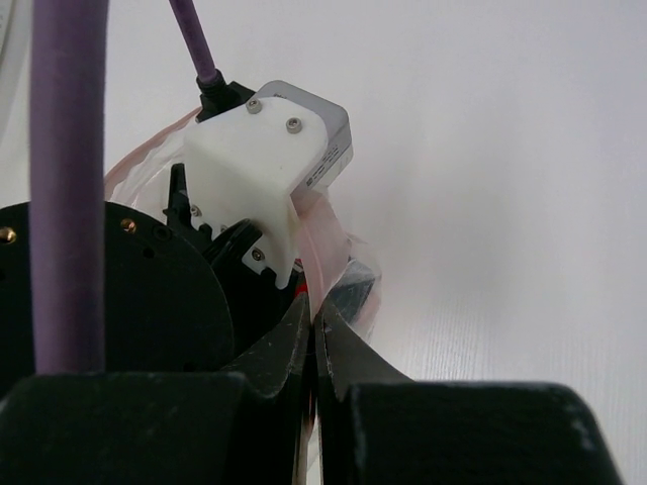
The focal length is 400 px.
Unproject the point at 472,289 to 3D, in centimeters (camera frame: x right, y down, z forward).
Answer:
(14.1, 4.1, 37.4)

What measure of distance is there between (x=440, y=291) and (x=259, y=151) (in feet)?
0.932

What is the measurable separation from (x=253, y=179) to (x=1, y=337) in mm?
82

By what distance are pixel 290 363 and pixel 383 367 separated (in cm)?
1.9

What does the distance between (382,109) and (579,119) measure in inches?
7.81

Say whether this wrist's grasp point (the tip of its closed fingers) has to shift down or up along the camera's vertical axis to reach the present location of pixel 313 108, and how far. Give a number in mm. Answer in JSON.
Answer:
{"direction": "up", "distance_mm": 71}

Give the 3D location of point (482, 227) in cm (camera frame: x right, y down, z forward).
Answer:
(15.5, -1.7, 38.4)

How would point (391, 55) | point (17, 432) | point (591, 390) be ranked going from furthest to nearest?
1. point (391, 55)
2. point (591, 390)
3. point (17, 432)

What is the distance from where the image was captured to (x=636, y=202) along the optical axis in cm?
37.5

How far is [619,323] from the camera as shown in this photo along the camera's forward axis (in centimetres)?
35.7

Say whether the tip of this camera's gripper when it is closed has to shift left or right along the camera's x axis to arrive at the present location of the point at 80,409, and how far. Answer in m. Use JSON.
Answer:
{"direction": "left", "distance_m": 0.016}

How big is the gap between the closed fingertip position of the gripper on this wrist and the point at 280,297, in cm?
2.4

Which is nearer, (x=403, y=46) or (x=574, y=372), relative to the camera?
(x=574, y=372)

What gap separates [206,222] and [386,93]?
313 millimetres

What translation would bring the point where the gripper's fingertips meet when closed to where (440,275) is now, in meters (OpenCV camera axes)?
(0.116, 0.008, 0.230)

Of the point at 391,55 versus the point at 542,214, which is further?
the point at 391,55

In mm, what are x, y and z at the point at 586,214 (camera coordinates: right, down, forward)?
(253, -30, 377)

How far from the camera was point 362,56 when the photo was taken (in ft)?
1.414

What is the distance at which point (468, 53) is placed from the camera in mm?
420

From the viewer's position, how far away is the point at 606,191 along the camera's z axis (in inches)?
14.96

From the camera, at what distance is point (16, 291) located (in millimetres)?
101

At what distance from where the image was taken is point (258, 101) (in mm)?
143

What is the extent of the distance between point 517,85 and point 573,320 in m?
0.243

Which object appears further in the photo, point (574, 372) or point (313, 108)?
point (574, 372)

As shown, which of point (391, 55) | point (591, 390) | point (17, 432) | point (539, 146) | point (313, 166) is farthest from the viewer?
point (391, 55)

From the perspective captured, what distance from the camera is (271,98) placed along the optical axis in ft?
0.482

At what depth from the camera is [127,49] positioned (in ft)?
1.514
